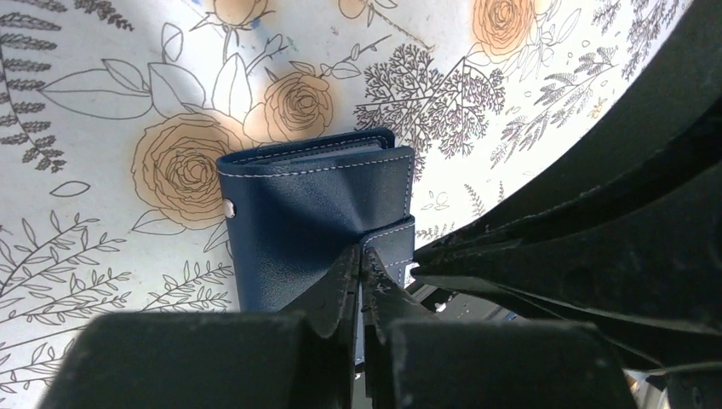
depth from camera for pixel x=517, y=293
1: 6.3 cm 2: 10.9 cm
2
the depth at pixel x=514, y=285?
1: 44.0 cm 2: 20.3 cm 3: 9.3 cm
3
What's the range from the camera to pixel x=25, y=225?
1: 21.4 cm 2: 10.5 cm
2
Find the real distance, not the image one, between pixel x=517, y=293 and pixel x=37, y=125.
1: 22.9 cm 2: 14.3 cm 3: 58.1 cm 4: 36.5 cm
2
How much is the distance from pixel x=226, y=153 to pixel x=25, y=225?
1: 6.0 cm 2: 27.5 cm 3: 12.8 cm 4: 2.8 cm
1
